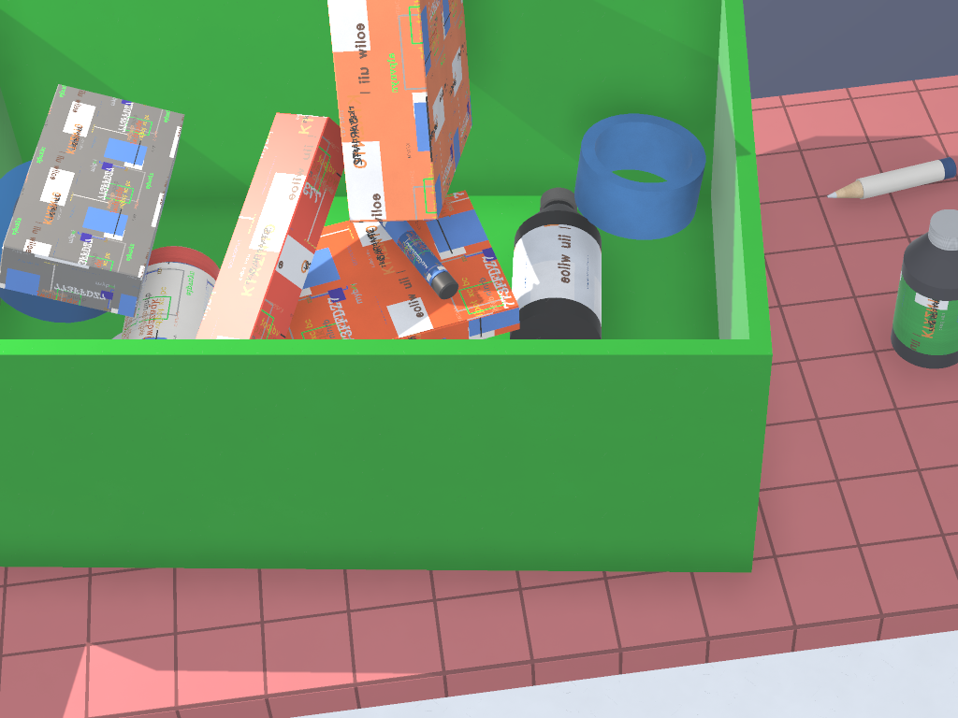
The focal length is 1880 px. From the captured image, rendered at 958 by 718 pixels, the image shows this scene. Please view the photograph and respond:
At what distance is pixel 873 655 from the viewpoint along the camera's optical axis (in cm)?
220.2

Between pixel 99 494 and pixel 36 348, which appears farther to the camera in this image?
pixel 99 494

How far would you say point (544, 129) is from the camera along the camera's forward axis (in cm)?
151.9

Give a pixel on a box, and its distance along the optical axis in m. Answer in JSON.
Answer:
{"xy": [276, 231], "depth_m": 1.250}

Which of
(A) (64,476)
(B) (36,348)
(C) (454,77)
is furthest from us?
(C) (454,77)

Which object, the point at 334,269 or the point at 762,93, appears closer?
the point at 334,269

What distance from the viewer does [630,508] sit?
125.4cm

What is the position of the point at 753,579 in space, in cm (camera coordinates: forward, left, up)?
(129.6, -18.9, -15.2)

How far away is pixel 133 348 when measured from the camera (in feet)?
3.836

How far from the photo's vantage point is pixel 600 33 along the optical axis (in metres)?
1.446

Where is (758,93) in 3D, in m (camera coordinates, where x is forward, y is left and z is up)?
(1.823, -0.271, 0.257)

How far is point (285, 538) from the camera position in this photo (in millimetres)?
1296

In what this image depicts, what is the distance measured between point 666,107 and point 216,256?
385mm

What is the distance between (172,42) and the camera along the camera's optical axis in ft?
4.828

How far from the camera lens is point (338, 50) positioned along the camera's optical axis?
4.003ft

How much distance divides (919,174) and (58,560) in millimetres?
756

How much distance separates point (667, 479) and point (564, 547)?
101 mm

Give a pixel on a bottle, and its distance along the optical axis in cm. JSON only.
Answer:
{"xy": [558, 272], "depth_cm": 140.9}

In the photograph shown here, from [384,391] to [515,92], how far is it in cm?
39.9
